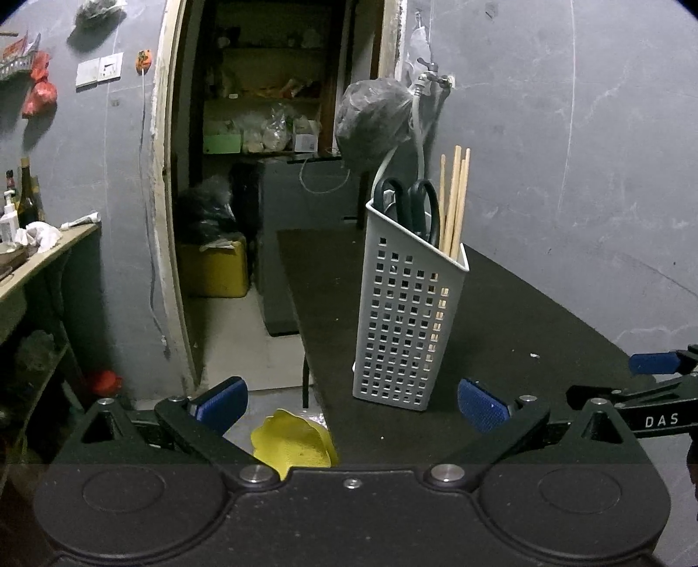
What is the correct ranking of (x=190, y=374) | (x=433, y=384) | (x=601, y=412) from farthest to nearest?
(x=190, y=374) > (x=433, y=384) > (x=601, y=412)

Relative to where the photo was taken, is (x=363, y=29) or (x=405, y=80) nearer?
(x=405, y=80)

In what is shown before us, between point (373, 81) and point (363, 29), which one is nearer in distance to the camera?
point (373, 81)

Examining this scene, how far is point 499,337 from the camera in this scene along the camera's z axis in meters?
0.41

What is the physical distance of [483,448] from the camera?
0.223 feet

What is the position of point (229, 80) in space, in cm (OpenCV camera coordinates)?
(-80.2, -143.8, 165.4)

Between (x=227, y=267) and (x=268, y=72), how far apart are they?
1.33 m

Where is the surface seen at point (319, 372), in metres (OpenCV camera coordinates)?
(-0.034, 0.072, 0.328)

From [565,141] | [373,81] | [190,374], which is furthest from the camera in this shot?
[190,374]

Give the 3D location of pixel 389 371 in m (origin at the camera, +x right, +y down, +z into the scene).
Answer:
(0.031, 0.059, 0.270)

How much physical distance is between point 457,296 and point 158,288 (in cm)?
103.5

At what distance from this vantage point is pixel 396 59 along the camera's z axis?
845 mm

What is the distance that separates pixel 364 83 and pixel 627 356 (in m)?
0.88

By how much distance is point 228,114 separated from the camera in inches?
70.31

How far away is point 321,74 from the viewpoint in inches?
71.03

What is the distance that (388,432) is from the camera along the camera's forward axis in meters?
0.26

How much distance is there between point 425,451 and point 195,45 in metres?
2.38

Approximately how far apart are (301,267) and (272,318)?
1038mm

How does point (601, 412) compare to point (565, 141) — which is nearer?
point (601, 412)

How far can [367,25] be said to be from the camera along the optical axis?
4.363 ft

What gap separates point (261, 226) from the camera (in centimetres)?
141.4

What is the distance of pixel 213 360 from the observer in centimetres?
136.6

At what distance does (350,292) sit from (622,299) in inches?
18.06
